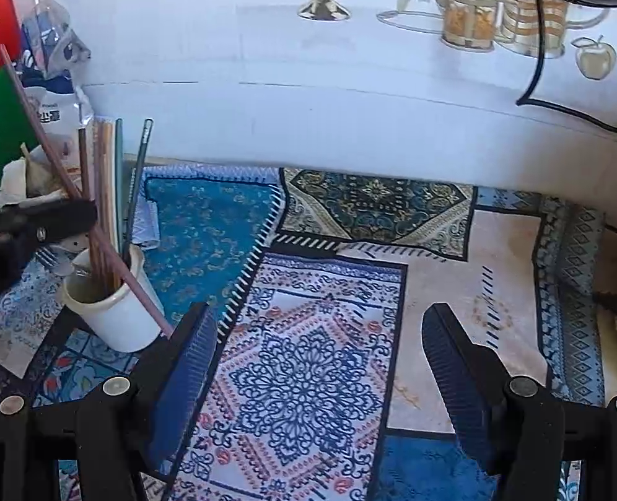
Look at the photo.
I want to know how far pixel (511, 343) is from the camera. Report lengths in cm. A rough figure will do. 36 cm, roughly.
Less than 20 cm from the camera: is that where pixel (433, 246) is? no
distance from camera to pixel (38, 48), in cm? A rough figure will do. Close to 32 cm.
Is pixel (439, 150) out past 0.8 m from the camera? no
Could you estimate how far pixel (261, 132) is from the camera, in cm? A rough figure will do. The depth is 47 cm.
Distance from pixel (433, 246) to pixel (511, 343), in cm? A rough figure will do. Roughly 16 cm.
